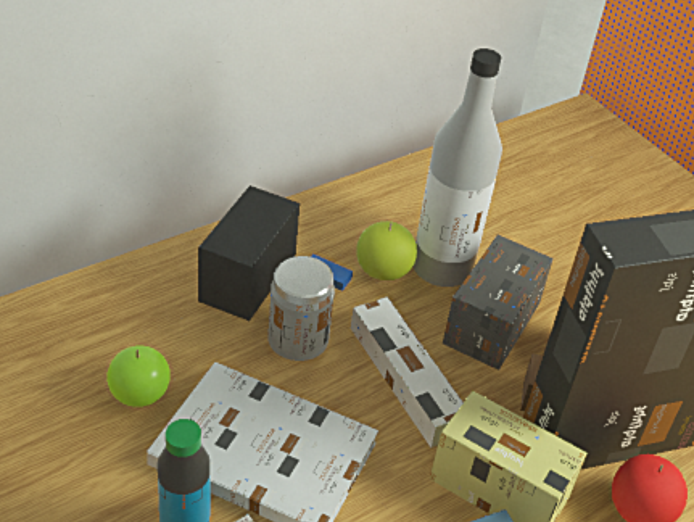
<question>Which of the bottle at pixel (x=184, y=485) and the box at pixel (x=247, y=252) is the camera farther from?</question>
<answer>the box</answer>
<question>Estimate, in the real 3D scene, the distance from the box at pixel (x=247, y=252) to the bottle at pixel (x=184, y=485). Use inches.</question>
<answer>12.1 in</answer>
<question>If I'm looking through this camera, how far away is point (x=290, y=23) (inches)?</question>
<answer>53.4 in</answer>
